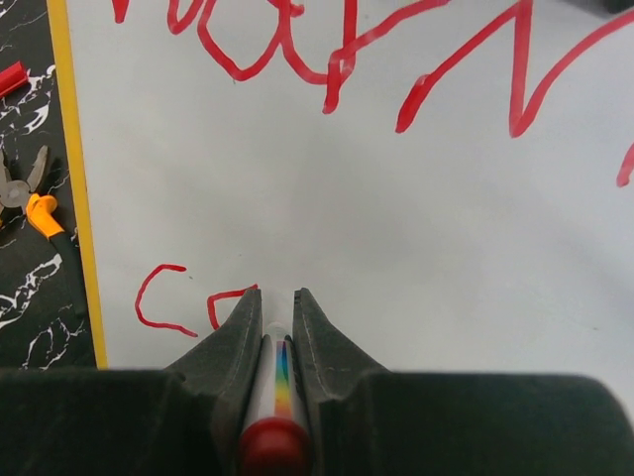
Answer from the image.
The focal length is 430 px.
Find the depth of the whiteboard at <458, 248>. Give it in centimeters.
14.5 cm
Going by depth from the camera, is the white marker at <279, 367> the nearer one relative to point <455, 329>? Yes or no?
Yes
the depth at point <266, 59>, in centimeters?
12.3 cm
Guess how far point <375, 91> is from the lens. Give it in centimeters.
12.4 cm
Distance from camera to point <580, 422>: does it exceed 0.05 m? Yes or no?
No
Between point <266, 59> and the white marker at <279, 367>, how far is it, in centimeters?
8.6 cm
